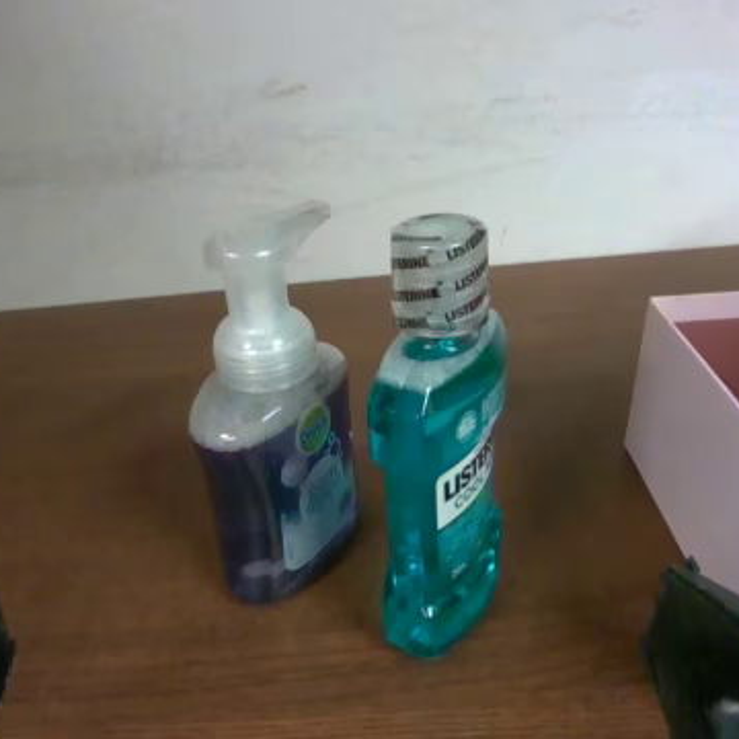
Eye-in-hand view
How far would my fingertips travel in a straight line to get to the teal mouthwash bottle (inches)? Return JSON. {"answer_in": 5.2}
